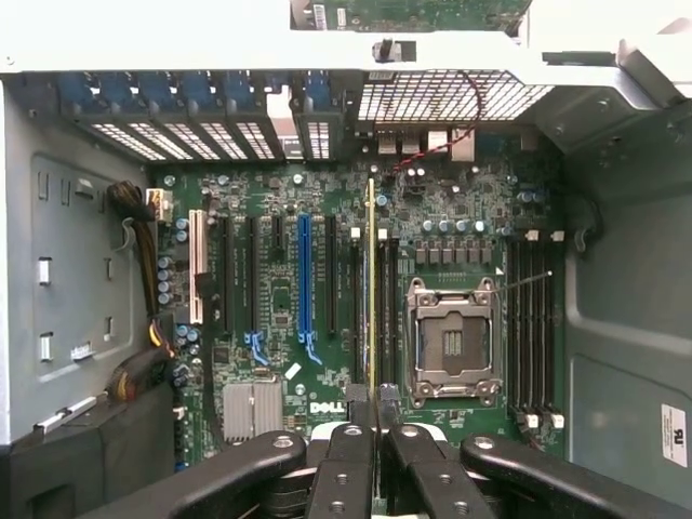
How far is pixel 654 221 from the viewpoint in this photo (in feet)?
0.821

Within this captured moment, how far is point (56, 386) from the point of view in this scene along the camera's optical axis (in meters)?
0.220

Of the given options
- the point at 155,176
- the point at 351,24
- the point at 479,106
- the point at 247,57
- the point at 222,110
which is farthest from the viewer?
the point at 155,176

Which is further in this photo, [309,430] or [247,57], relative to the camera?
[309,430]

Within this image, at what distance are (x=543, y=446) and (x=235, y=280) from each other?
0.280m

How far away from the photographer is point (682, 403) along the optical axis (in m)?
0.229

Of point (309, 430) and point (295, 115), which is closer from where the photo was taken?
point (295, 115)

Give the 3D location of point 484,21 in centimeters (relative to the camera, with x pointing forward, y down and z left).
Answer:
(29.8, -17.3, -9.9)

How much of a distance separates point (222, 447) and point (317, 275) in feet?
0.498

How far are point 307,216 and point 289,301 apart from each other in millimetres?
68

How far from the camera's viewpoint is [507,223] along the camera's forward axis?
0.340 meters

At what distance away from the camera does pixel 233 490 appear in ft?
0.280

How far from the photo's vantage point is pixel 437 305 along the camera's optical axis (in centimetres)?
33.3

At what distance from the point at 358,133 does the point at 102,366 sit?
0.231 m

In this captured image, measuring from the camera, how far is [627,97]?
0.206 metres

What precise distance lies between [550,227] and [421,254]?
4.30 inches

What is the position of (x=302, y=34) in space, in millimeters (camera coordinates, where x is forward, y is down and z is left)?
(185, -101, 19)

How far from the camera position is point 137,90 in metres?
0.221

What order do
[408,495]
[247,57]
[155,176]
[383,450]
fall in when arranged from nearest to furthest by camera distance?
[408,495]
[383,450]
[247,57]
[155,176]

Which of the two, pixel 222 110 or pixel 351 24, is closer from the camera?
pixel 222 110

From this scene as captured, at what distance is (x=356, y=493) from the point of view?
0.079 m

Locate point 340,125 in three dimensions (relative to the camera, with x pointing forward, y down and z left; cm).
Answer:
(24.8, -8.1, 0.3)

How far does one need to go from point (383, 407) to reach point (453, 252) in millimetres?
218
